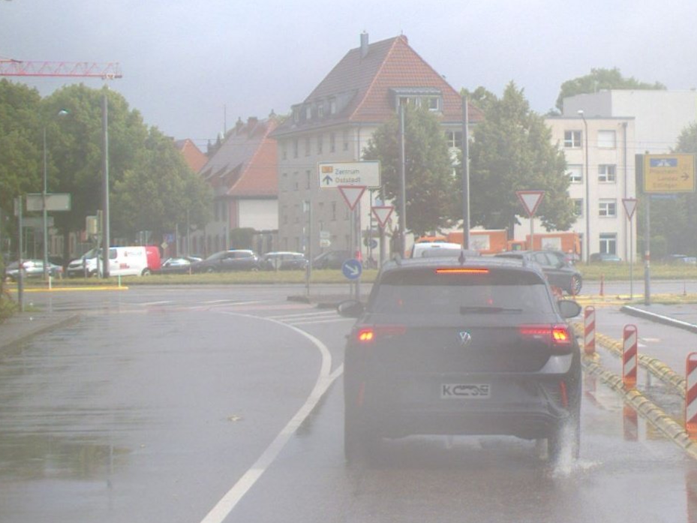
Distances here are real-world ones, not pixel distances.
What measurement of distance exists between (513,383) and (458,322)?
1.90 ft

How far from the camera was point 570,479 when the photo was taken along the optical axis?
1870cm

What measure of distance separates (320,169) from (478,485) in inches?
2238

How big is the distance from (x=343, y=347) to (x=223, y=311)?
89 cm

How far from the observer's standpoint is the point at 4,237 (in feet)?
196

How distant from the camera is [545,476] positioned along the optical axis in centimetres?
1817

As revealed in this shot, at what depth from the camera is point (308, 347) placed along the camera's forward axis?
18283mm

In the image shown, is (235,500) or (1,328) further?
(1,328)

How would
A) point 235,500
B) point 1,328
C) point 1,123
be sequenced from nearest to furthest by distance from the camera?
1. point 235,500
2. point 1,123
3. point 1,328

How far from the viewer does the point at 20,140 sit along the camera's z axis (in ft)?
111

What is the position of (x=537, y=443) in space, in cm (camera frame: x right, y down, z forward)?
(134, 128, 1815)

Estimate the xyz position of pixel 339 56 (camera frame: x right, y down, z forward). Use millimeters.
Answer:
(-267, -5918, 74934)

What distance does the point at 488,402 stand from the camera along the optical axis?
1812 cm

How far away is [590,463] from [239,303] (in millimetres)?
2733

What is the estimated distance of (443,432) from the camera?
18.2 meters

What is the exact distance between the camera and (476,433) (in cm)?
1813

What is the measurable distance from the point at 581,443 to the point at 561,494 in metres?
0.39

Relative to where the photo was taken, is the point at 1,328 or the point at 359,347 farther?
the point at 1,328

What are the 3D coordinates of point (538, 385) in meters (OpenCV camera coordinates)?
(1.35, 0.87, 18.23)

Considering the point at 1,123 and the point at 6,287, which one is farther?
the point at 6,287

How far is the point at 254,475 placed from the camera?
18.4m

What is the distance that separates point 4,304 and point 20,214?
41.8 ft

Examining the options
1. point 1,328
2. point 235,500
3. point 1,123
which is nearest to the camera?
point 235,500
